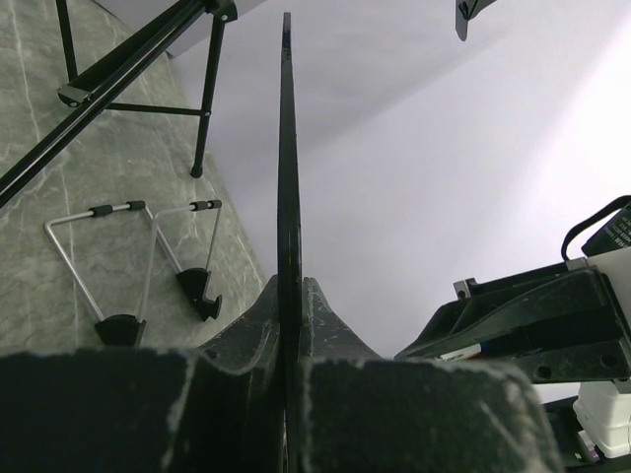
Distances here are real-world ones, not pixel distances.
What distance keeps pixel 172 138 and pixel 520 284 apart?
0.570m

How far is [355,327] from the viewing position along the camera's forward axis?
0.774 meters

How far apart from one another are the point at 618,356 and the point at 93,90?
1.472 feet

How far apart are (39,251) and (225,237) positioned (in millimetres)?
351

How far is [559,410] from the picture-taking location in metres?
0.494

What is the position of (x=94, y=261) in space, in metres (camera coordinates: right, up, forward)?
(-0.217, -0.022, 0.379)

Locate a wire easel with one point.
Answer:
(128, 256)

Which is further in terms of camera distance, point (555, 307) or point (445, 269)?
point (445, 269)

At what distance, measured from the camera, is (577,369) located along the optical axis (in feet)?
0.711

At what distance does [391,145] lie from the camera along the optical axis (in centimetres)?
73.1

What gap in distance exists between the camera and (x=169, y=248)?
497mm

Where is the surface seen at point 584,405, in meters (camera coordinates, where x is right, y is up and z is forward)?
(0.320, -0.197, 0.452)

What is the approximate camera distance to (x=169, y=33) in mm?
335

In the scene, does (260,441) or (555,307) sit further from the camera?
(555,307)

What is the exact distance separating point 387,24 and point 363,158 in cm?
25.1

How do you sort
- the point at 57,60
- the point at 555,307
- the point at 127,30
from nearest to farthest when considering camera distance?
the point at 555,307, the point at 57,60, the point at 127,30

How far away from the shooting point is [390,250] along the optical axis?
2.454 ft

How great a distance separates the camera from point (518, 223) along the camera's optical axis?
70.1cm
